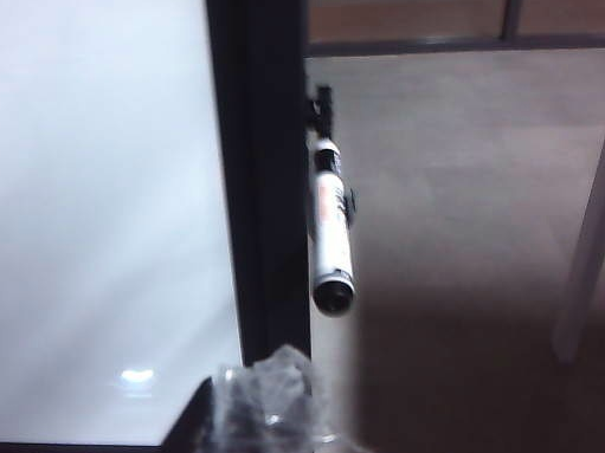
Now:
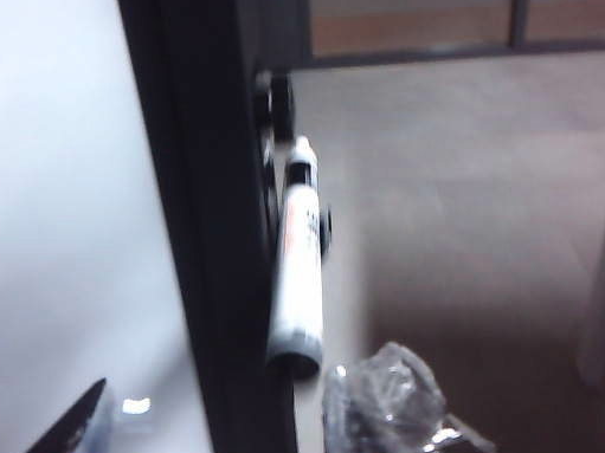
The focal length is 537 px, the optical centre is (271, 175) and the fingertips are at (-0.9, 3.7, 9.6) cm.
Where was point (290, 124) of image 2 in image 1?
[329, 124]
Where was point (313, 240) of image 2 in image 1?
[340, 213]
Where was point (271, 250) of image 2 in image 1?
[309, 219]
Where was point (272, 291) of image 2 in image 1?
[310, 248]
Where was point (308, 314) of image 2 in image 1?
[341, 262]
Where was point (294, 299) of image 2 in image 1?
[330, 251]
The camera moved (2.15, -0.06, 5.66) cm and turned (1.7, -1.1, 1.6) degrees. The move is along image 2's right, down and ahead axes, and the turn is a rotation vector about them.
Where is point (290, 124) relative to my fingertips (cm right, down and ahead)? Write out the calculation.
In image 1: (329, 124)
Lens distortion: small
With the camera's turn undone = (329, 124) rotated by (-1.7, 1.1, -1.6) degrees = (338, 138)
Shift in x = 338 - 290 = 48 px
Pixels from centre = 338 - 271 = 67 px
Depth = (focal length * move right - pixels from centre * move ahead) / shift = (537 * 2.15 - 67 * 5.66) / 48 = (1154.55 - 379.22) / 48 = 775.33 / 48 = 16.2 cm
Right of the camera = (x - centre x) * depth / focal length = (290 - 271) * 16.2 / 537 = 0.6 cm
Down from the camera = (y - centre y) * depth / focal length = (124 - 175) * 16.2 / 537 = -1.5 cm
From the fingertips = (right, down, depth) - fingertips = (0.6, -1.5, 16.2) - (-0.9, 3.7, 9.6) = (1.5, -5.2, 6.6) cm
Is that point where the fingertips would close? no
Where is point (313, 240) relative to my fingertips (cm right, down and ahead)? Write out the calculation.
In image 1: (340, 213)
Lens distortion: small
With the camera's turn undone = (340, 213) rotated by (-1.7, 1.1, -1.6) degrees = (352, 227)
Shift in x = 352 - 313 = 39 px
Pixels from centre = 352 - 271 = 81 px
Depth = (focal length * move right - pixels from centre * move ahead) / shift = (537 * 2.15 - 81 * 5.66) / 39 = (1154.55 - 458.46) / 39 = 696.09 / 39 = 17.8 cm
Right of the camera = (x - centre x) * depth / focal length = (313 - 271) * 17.8 / 537 = 1.4 cm
Down from the camera = (y - centre y) * depth / focal length = (240 - 175) * 17.8 / 537 = 2.2 cm
From the fingertips = (right, down, depth) - fingertips = (1.4, 2.2, 17.8) - (-0.9, 3.7, 9.6) = (2.3, -1.5, 8.2) cm
Is that point where the fingertips would close? no
